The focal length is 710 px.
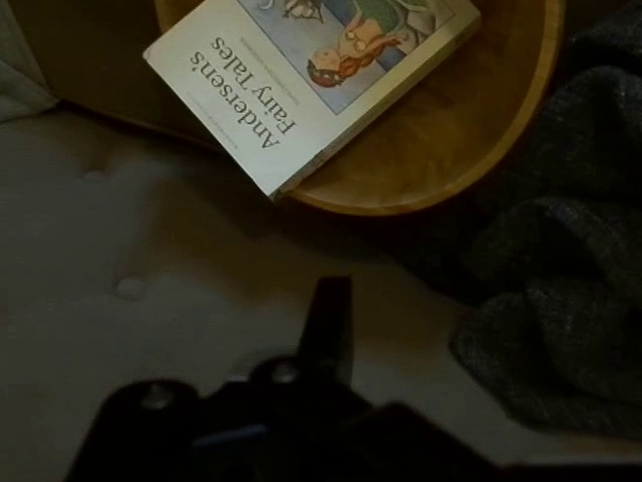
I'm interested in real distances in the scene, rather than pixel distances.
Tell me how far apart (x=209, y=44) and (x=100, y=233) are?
0.700 ft

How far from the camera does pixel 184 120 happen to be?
656mm

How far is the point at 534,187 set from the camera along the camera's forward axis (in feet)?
1.545

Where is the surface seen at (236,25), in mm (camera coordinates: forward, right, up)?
(469, -54, 141)

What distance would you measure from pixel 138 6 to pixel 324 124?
222 mm

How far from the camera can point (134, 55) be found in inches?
24.54

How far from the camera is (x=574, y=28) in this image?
1.712 ft

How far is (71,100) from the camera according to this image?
0.671m

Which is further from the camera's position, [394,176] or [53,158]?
[53,158]

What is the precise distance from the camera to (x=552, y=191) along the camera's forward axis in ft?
1.534

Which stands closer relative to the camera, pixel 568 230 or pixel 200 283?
pixel 568 230

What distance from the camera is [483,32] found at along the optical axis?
47.4cm

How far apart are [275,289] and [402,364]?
121mm

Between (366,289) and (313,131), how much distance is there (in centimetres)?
16.6

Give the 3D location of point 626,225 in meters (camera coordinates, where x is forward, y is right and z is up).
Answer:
(0.452, 0.203, 0.010)

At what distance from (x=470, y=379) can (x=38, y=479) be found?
29.5cm

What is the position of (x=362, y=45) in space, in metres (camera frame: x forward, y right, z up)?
(0.471, 0.028, 0.131)

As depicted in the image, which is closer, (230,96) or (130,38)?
(230,96)

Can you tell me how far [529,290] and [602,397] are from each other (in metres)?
0.093

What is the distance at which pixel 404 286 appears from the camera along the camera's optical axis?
58.8 cm

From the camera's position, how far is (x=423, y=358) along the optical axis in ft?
1.792
